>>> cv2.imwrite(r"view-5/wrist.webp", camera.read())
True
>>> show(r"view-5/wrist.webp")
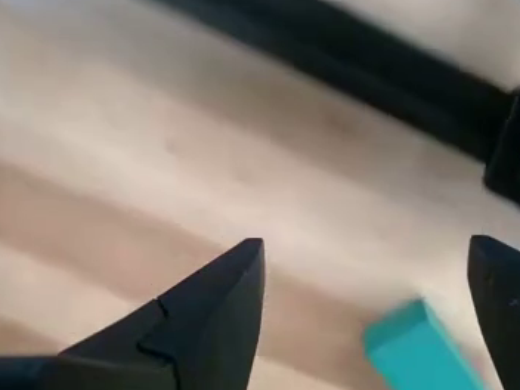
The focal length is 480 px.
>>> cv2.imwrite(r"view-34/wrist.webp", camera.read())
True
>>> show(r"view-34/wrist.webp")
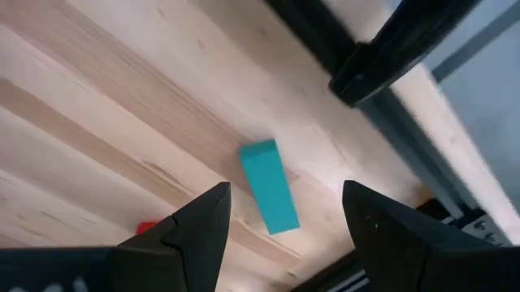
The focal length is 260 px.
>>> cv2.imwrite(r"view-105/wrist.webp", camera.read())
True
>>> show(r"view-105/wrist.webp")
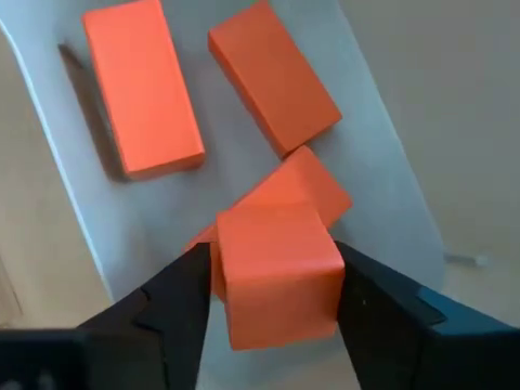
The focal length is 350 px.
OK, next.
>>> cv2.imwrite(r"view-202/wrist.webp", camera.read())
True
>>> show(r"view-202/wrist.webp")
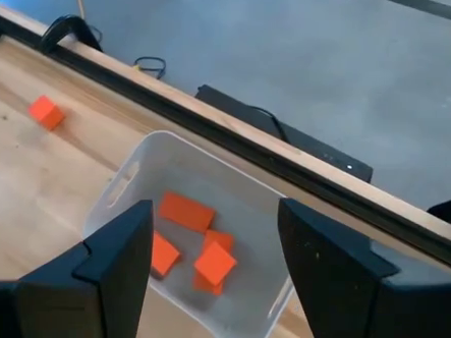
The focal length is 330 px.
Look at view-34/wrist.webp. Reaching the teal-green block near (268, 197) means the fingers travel 0.8 centimetres left, 3.9 centimetres down and 5.9 centimetres forward.
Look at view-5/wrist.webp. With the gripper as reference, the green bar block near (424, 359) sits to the right.
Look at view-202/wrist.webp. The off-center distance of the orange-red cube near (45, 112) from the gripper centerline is 20.3 centimetres left.
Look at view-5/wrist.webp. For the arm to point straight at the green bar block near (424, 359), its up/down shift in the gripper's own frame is 5.3 centimetres down.
